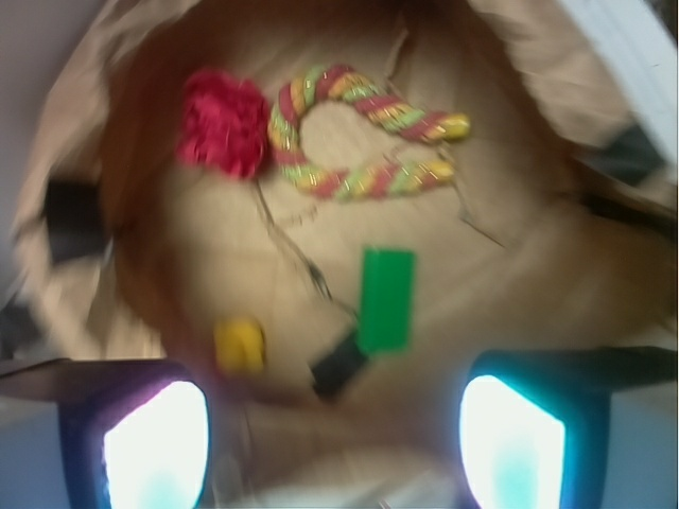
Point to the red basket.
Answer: No red basket visible
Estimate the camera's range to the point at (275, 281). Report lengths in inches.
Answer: Approx. 8.8 inches
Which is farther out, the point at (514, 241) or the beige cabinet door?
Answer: No beige cabinet door in this image
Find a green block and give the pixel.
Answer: (386, 299)
